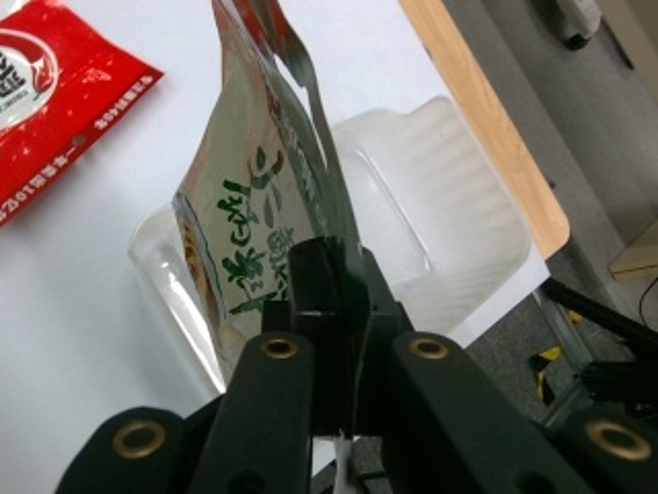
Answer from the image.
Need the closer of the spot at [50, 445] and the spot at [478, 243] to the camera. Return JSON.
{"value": "spot at [50, 445]"}
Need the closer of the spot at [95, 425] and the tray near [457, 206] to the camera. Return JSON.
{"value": "spot at [95, 425]"}
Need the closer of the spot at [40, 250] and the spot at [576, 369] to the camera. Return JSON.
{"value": "spot at [40, 250]"}
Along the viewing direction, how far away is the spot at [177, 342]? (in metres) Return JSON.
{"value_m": 0.274}
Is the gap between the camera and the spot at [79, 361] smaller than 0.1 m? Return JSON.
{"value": false}
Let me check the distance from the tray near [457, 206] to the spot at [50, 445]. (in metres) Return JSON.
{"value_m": 0.307}
